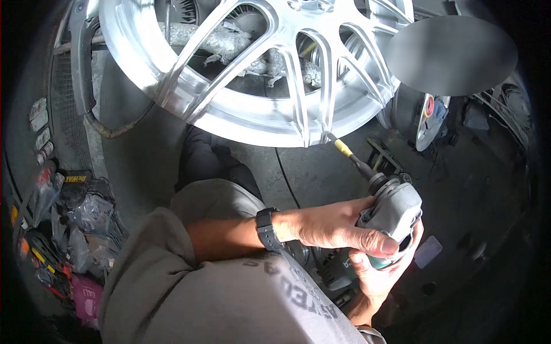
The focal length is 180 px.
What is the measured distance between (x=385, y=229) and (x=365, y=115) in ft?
0.807

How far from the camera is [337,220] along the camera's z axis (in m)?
0.187

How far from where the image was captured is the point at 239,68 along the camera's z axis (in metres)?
0.181

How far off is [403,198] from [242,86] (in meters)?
1.039

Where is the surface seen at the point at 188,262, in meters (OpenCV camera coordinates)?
(-0.125, 0.131, 0.221)

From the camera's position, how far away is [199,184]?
0.466 meters

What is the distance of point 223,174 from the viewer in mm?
557

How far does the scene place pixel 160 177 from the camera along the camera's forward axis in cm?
45.8

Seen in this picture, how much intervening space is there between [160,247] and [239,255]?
121 millimetres

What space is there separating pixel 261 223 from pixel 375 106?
319 millimetres

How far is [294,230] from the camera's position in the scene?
0.218 m

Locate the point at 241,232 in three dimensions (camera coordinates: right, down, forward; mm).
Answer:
(-41, 78, 233)

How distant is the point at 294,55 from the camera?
0.665 feet

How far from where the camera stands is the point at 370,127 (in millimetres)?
1714

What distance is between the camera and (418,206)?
13.9 centimetres

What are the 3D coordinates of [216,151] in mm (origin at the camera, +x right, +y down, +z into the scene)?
(-204, -90, 626)
